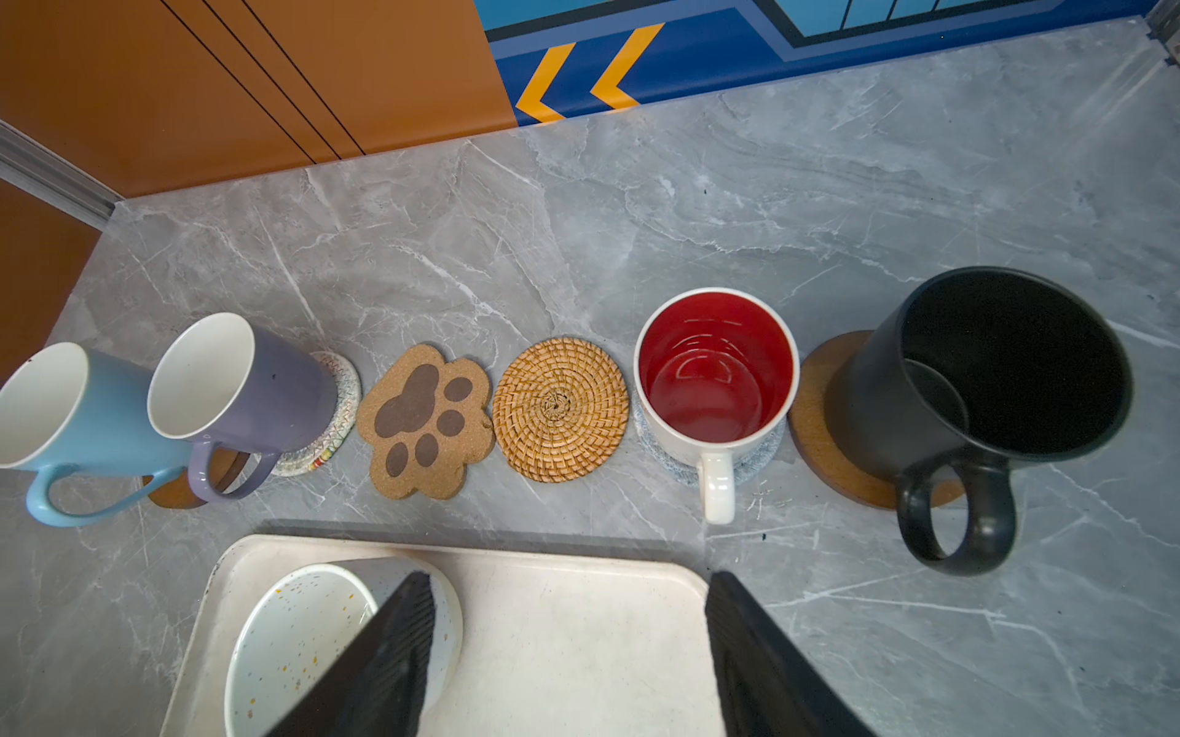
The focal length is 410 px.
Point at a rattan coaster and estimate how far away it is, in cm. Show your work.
Position in the image: (559, 405)
Edges: (496, 438), (624, 381)
Apparent span = √((624 - 496)² + (438 - 381)²) = 140 px
Actual span ≈ 10.6 cm
Depth = focal length · actual span / apparent span = 410 · 10.6 / 140 = 31.0 cm
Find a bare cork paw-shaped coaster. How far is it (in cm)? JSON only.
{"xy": [424, 423], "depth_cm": 33.5}
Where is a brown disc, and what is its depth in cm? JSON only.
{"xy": [862, 487], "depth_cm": 25.2}
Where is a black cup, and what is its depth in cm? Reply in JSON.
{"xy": [985, 385], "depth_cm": 23.2}
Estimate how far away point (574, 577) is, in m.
0.274
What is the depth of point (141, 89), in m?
0.447
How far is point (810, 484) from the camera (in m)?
0.267
